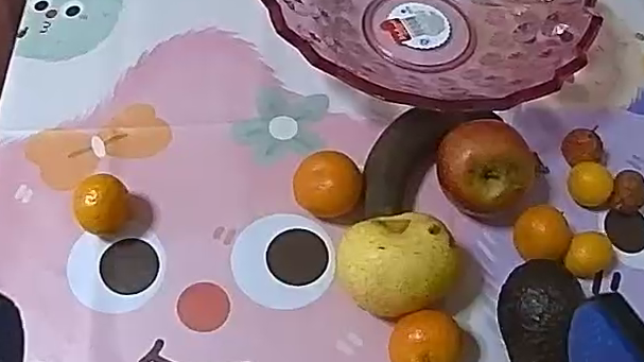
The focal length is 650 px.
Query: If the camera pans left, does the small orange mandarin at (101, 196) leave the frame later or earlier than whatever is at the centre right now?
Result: later
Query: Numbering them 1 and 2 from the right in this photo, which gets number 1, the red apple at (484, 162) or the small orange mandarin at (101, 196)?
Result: the red apple
